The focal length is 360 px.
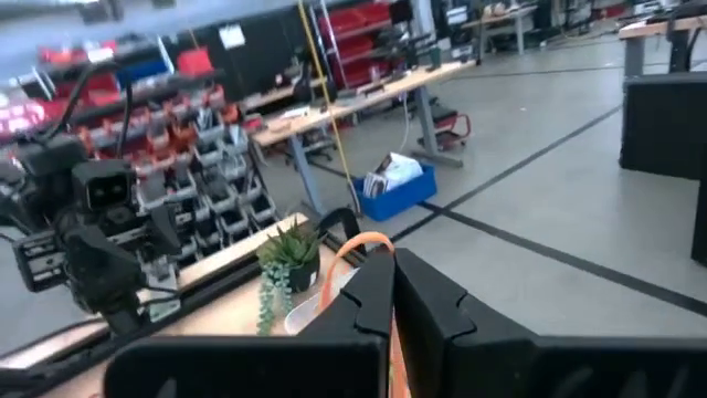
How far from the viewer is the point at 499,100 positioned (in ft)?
13.691

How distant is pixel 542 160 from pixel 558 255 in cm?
111.1

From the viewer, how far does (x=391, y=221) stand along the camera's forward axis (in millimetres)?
2406

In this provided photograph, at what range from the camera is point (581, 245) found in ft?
5.576

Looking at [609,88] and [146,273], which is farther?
[609,88]

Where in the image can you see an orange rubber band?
[373, 237]

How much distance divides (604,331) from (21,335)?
3.228m

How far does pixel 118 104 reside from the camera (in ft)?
6.234

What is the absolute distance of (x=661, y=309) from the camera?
129.4cm

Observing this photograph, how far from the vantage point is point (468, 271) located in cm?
176.7

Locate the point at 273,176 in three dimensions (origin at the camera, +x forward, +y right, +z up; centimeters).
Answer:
(376.5, -86.5, 25.9)

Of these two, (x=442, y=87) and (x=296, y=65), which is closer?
(x=296, y=65)

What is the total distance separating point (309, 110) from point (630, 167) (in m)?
2.145

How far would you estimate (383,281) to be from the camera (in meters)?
0.081

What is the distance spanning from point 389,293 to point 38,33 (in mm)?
5078

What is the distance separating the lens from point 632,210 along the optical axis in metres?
1.813

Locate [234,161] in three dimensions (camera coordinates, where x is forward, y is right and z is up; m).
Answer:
(2.179, -0.737, 0.238)

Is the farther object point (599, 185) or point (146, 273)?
point (599, 185)
